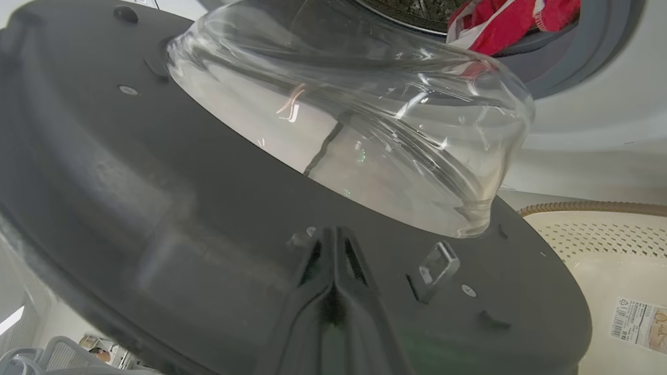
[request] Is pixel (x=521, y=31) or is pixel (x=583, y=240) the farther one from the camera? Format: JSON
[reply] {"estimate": "pixel (x=583, y=240)"}
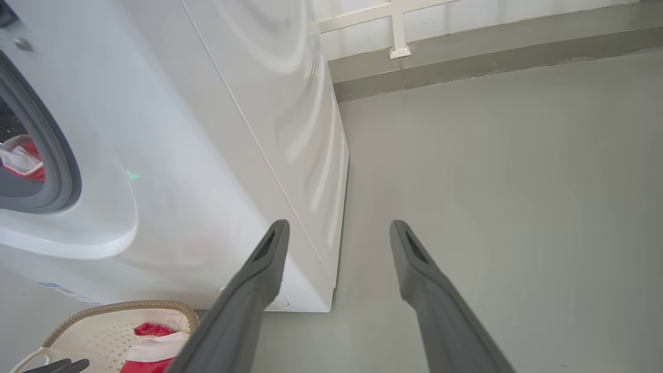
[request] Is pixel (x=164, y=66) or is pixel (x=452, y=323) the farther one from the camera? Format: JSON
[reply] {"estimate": "pixel (x=164, y=66)"}
